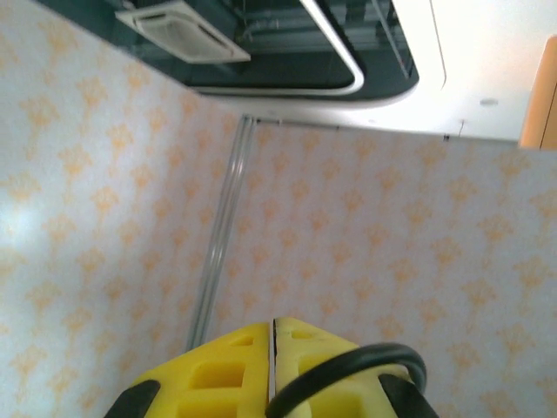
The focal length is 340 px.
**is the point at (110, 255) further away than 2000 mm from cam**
no

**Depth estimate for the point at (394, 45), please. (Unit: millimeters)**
2731 mm

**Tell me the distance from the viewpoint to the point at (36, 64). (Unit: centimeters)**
52.3 cm

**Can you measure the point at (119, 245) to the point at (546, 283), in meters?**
0.813 m

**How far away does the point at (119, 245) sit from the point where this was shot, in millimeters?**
715 mm

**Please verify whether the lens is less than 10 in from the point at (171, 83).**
no

